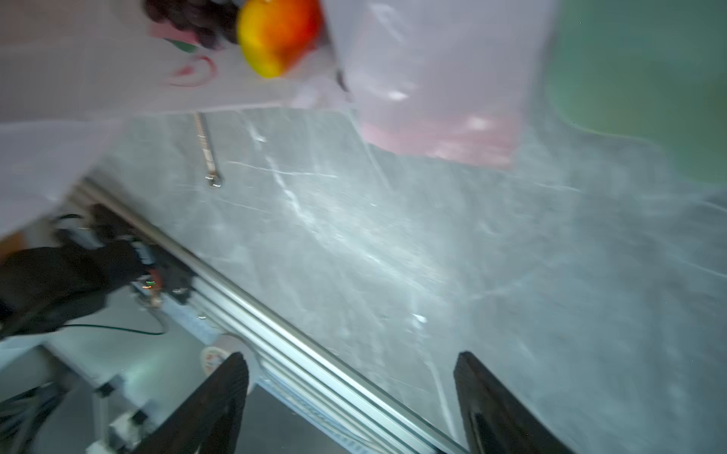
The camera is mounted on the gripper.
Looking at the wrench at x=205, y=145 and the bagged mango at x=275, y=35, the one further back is the wrench.
